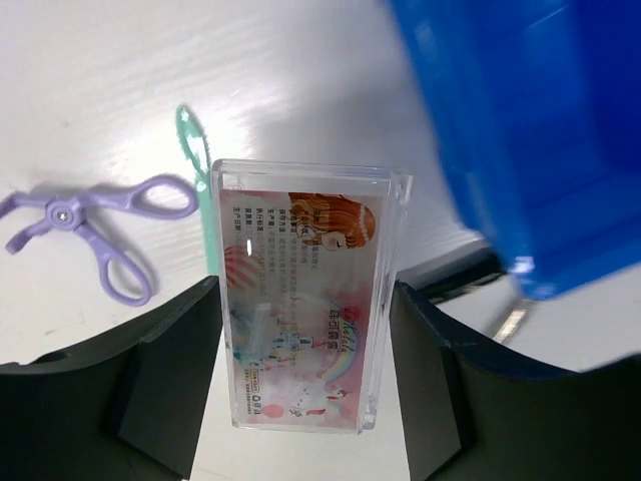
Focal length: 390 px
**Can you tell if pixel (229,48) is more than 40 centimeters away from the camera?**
no

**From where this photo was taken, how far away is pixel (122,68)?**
roughly 20.4 centimeters

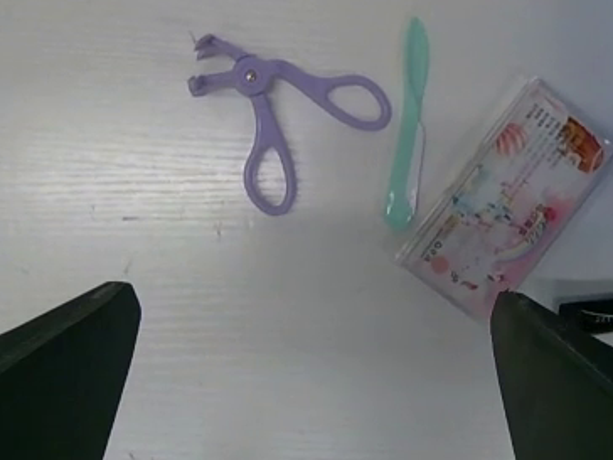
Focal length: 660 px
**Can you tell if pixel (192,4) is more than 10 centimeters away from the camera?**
yes

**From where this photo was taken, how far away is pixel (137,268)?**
roughly 34.4 centimeters

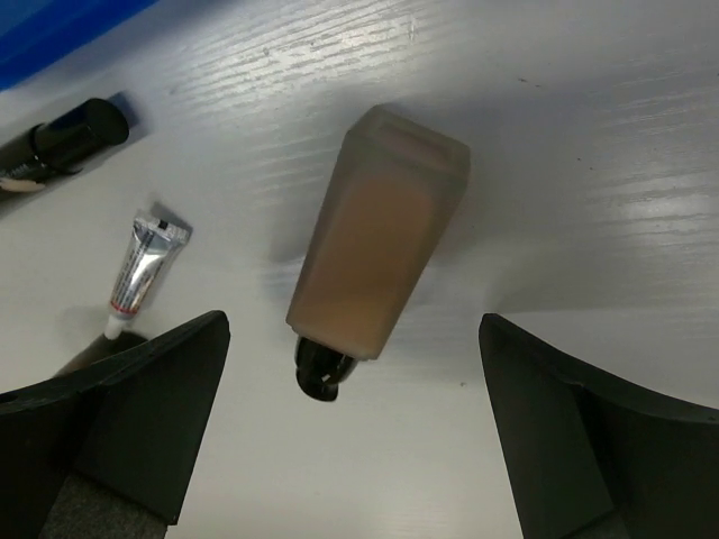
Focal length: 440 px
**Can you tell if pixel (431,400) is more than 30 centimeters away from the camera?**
no

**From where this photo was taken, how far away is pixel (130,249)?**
roughly 17.2 centimeters

